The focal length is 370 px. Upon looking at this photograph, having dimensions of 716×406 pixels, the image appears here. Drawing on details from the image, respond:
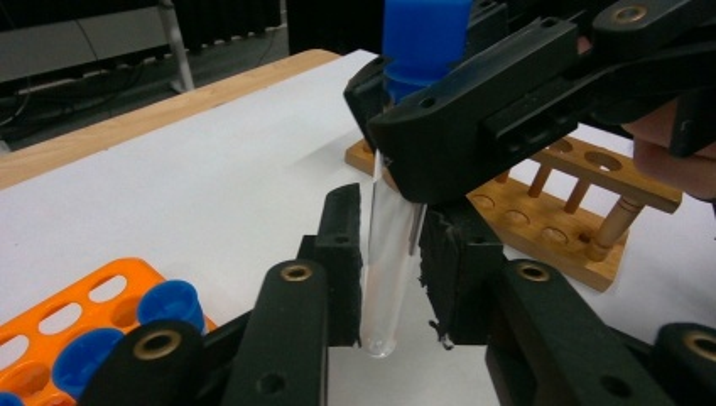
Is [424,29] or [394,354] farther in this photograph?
[394,354]

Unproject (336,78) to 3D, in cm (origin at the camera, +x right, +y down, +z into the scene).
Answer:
(-3.0, -17.5, 51.3)

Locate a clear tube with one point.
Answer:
(389, 254)

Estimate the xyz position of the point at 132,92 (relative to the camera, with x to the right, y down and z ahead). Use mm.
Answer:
(-1089, -537, 1755)

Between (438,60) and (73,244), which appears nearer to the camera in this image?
(438,60)

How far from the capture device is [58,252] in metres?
0.263

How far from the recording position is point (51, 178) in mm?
321

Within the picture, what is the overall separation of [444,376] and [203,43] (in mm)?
2401

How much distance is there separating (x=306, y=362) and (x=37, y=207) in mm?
354

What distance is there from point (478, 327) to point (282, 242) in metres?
0.222

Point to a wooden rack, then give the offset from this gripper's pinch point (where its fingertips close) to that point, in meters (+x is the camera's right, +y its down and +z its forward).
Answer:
[542, 222], offset (0.139, 0.008, 0.180)

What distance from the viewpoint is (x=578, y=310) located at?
0.058 metres

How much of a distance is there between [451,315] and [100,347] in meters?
0.088

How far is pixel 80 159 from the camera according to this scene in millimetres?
344

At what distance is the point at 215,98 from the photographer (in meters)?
0.491

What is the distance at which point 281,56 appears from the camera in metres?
2.171

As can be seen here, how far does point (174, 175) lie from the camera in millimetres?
335

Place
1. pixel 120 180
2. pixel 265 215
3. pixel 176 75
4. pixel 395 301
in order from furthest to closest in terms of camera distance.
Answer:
pixel 176 75 > pixel 120 180 > pixel 265 215 > pixel 395 301

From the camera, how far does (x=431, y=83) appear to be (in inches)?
2.88
